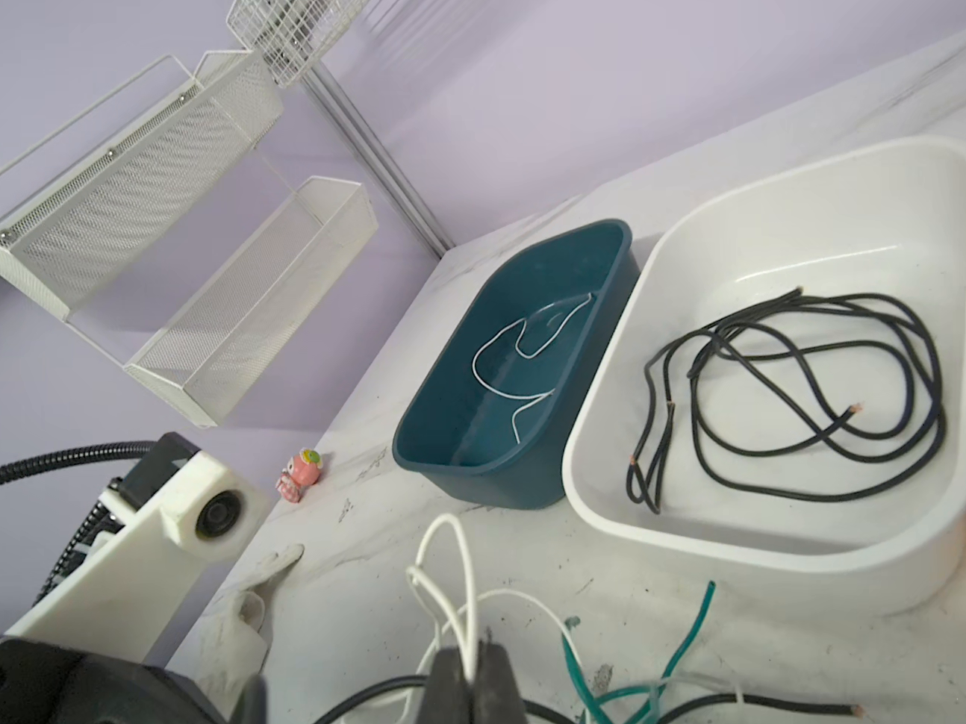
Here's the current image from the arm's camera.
From the white bin seen at (875, 220), the jaws are off to the left as seen in the photo.
The answer for where the dark teal bin seen at (457, 444) is vertically in the image relative to the white bin seen at (875, 220) is down.
Pushing the dark teal bin seen at (457, 444) to the white bin seen at (875, 220) moves it, in depth from the camera, closer
Left/right direction to push the dark teal bin seen at (457, 444) to the white bin seen at (875, 220): right.
